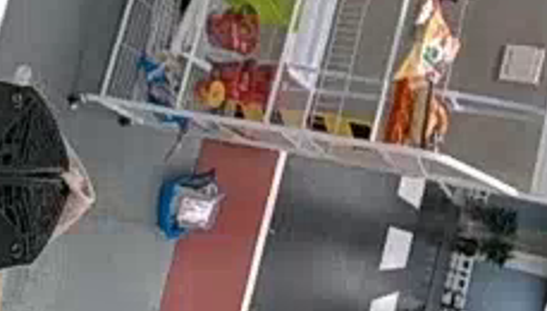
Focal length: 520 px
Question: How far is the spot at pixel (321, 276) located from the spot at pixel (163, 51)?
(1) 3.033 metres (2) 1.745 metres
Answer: 1

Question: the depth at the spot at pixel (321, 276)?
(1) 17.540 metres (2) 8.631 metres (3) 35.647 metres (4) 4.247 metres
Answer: 4

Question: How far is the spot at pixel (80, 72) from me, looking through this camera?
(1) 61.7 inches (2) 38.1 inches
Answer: 1

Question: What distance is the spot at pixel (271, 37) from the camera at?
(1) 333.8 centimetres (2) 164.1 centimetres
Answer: 2

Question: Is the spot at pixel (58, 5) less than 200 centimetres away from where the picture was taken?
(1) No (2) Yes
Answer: 2

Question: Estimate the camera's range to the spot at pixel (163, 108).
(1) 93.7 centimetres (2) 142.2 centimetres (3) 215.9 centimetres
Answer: 2

